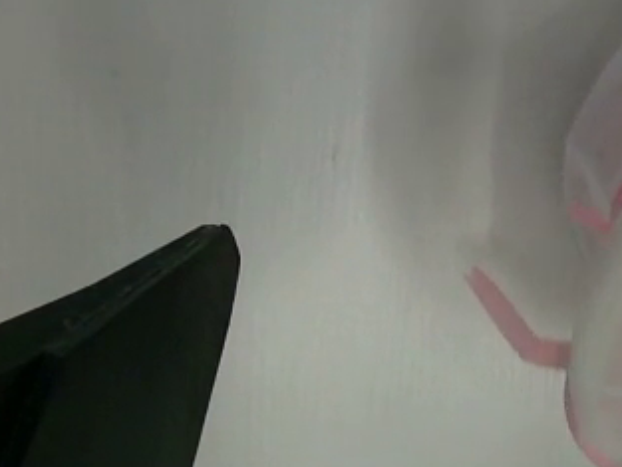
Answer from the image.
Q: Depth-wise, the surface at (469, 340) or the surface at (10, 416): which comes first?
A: The surface at (10, 416).
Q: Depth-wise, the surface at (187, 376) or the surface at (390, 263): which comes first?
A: The surface at (187, 376).
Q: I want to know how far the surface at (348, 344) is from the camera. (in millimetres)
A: About 328 millimetres.
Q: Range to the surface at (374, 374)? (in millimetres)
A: About 332 millimetres.
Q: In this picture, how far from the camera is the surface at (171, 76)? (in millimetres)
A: About 298 millimetres.
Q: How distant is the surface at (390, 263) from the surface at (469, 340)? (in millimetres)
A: About 50 millimetres.
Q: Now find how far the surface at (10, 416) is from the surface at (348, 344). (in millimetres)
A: About 248 millimetres.
